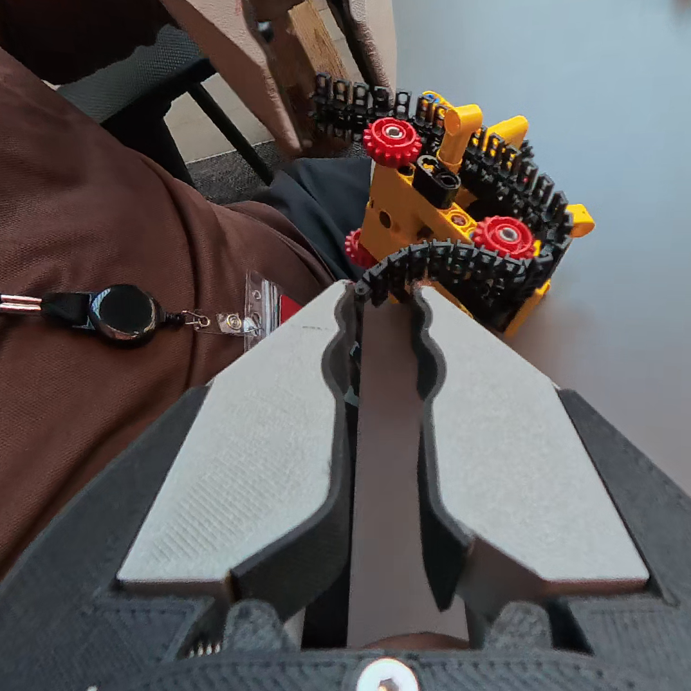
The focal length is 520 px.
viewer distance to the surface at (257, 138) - 1.44 metres
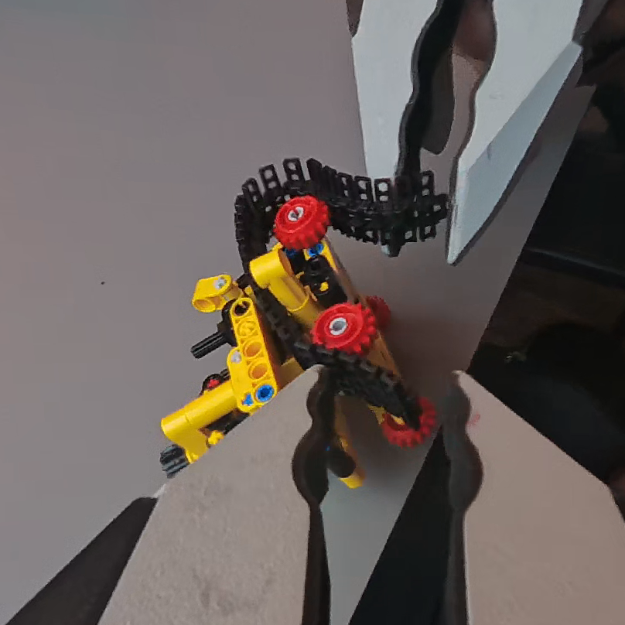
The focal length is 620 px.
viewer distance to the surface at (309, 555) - 0.08 metres
